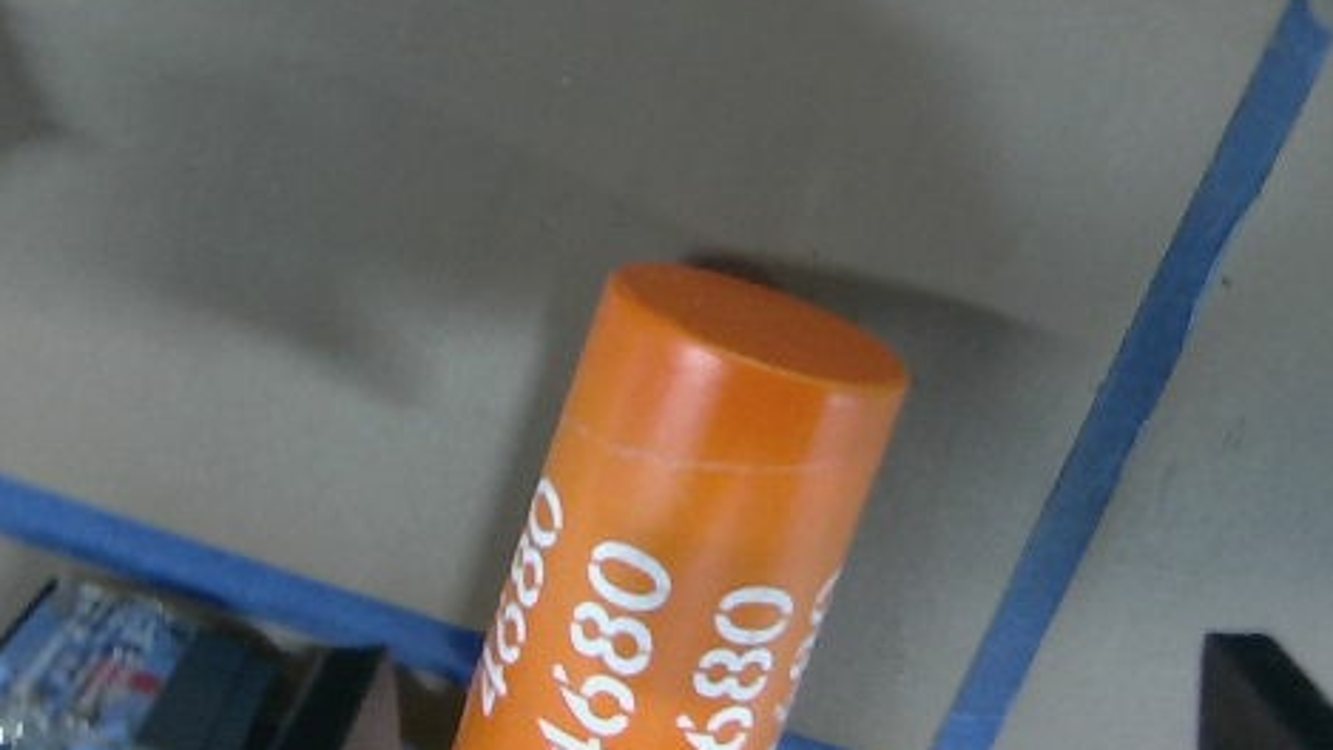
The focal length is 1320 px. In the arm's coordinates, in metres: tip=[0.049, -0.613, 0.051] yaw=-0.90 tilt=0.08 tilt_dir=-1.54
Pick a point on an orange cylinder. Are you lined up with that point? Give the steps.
Orange cylinder: pixel (729, 413)
Where the gripper would land: (764, 583)
Gap right in the picture ≈ -0.006 m
Gap up in the picture ≈ 0.025 m
Picture right, in the arm's axes = (cos(yaw), sin(yaw)) = (cos(-0.90), sin(-0.90)) = (0.622, -0.783)
Picture up, in the arm's axes = (-sin(yaw), cos(yaw)) = (0.783, 0.622)
Move = gap right × picture right + gap up × picture up = -0.006 × (0.622, -0.783) + 0.025 × (0.783, 0.622) = (0.016, 0.020) m
Goal = tip + move = (0.049, -0.613) + (0.016, 0.020) = (0.065, -0.593) m
Length of the move = √(0.016² + 0.020²) = 0.026 m
Lined up (within 0.02 m)? 0.026 ≥ 0.02, so no
